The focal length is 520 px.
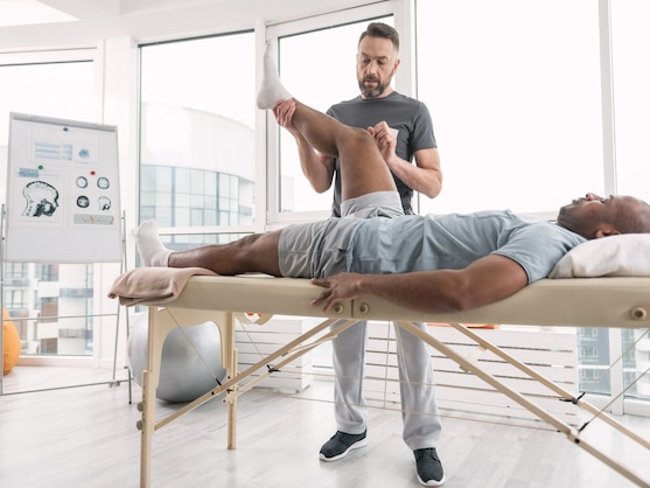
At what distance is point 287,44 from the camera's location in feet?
10.3

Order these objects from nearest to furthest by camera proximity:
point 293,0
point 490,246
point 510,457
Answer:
point 490,246, point 510,457, point 293,0

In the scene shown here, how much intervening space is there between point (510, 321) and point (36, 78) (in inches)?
148

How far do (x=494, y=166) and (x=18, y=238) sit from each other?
2309 mm

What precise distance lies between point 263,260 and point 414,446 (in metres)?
0.73

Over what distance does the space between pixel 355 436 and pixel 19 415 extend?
57.6 inches

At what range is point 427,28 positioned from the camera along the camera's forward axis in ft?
9.04

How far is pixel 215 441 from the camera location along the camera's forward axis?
1.84 m

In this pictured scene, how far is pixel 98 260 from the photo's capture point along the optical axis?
2.63 meters

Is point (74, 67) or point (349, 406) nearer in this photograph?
point (349, 406)

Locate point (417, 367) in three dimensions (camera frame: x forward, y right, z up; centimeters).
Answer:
(159, 28, -38)

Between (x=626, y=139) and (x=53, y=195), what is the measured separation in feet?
8.88

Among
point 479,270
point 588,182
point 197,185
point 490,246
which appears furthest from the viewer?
point 197,185

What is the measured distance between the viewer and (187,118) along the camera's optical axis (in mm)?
3376

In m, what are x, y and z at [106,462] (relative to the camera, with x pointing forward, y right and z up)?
(1.63, -0.68, -0.69)

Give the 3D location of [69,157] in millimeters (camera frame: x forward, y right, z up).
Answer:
(2638, -1291, 439)

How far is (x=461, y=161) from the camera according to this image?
8.66ft

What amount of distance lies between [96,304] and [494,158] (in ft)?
8.27

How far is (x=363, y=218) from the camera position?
52.2 inches

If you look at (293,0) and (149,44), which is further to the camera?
(149,44)

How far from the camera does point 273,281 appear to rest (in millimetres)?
1158

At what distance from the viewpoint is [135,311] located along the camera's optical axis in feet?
10.8

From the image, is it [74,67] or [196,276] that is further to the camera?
[74,67]
